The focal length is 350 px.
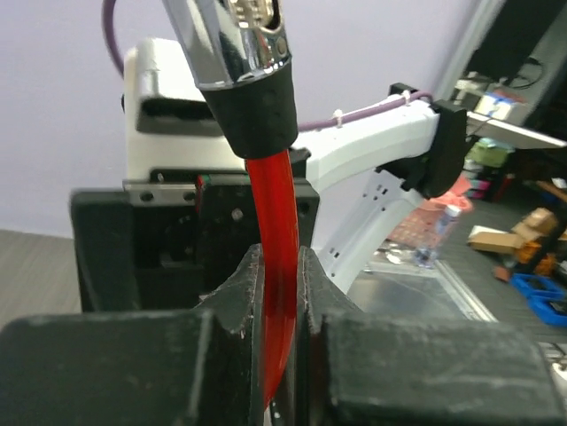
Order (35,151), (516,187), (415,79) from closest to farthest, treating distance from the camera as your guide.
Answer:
(35,151)
(415,79)
(516,187)

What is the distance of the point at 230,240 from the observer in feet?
0.586

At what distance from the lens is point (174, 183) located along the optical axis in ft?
0.563

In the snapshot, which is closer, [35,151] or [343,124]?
[343,124]

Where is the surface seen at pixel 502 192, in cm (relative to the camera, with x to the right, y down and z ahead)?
(259.2, -26.7, 407.4)

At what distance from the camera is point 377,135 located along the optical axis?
0.344m

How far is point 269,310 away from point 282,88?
0.077m

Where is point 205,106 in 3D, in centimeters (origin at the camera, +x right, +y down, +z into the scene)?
(-3.3, -4.7, 14.9)

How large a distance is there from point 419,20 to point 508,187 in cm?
429.5

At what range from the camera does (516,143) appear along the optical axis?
0.884 m

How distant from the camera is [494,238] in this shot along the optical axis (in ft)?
9.905

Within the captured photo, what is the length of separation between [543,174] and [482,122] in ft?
13.026

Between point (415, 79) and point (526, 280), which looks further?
point (526, 280)

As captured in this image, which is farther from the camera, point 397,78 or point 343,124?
point 397,78

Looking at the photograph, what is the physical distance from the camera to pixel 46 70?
561 mm

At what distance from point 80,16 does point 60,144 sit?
0.218 meters

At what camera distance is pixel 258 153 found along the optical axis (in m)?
0.092

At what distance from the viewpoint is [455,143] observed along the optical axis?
38.7 cm

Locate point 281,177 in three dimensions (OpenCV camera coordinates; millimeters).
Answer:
(-1, -10, 99)

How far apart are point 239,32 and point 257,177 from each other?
3.7 cm

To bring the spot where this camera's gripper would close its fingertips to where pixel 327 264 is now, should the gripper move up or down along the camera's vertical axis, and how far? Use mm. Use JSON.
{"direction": "down", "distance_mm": 50}

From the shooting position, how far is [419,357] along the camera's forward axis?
0.105ft

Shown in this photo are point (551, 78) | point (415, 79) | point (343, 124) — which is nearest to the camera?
point (343, 124)

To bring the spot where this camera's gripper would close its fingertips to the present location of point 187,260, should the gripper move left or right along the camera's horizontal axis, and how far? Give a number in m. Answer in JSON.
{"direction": "left", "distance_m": 0.047}

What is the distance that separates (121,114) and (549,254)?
3.405m

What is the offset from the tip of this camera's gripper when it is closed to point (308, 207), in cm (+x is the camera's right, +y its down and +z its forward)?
(1.5, -2.1, 2.8)

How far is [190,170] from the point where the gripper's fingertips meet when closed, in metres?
0.063
